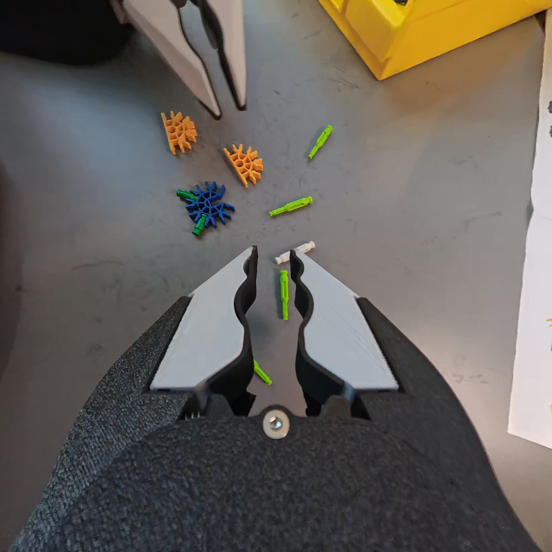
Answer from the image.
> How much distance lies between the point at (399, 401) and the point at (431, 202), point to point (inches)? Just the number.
8.0
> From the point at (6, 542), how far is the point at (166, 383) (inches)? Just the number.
7.5
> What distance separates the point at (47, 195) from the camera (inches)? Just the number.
7.0
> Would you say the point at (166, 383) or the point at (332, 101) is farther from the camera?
point at (332, 101)
